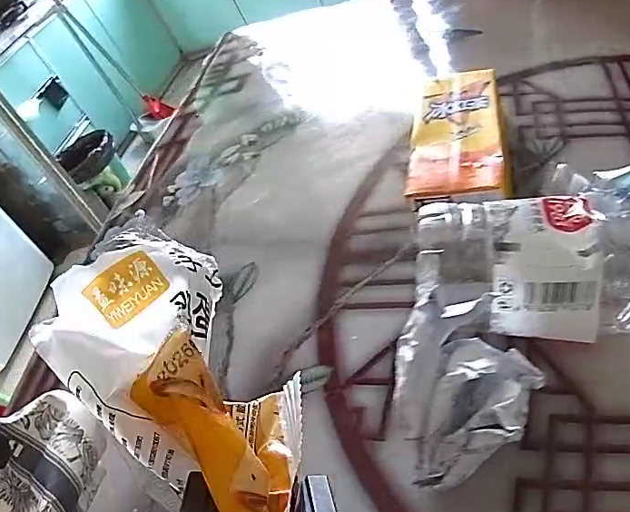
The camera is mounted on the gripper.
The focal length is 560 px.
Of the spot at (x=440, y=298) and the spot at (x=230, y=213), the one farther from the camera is the spot at (x=230, y=213).
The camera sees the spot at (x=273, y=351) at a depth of 31.1 centimetres.
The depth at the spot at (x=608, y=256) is 22.3 centimetres.
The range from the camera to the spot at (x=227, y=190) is 44.4 centimetres.
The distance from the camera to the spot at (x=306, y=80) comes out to 52.8 centimetres.
